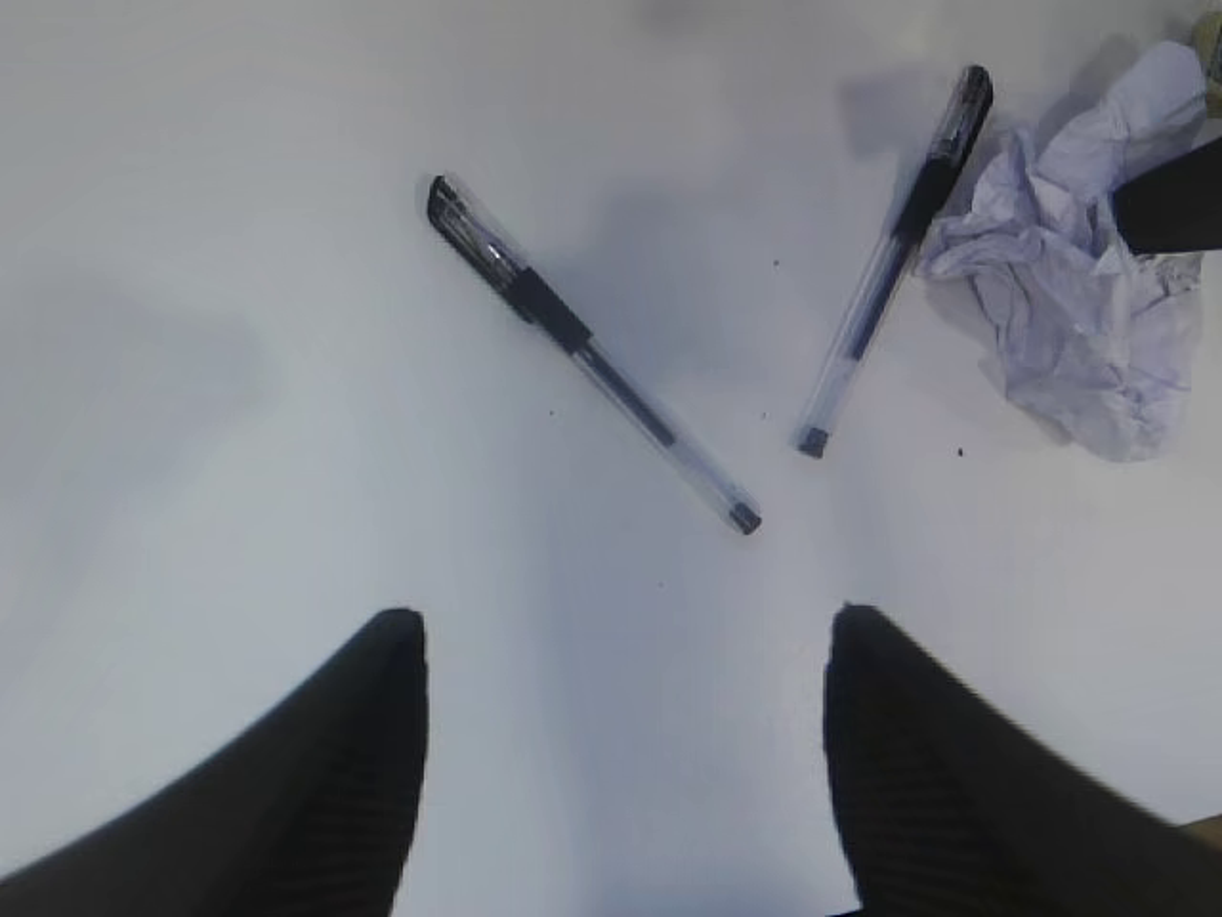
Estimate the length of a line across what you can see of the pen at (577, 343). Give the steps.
Physical size ≈ 15.2 cm
Opposite edges: (431, 188), (754, 532)
Apparent size = √((754 − 431)² + (532 − 188)²) = 472 px
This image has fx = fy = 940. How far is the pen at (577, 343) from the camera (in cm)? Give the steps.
Depth = focal length × physical size / apparent size = 940 × 15.2 / 472 = 30.3 cm
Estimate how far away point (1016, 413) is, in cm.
33.8
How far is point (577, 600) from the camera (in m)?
0.304
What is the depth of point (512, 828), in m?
0.297
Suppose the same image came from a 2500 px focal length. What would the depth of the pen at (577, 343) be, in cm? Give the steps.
Depth = focal length × physical size / apparent size = 2500 × 15.2 / 472 = 80.5 cm
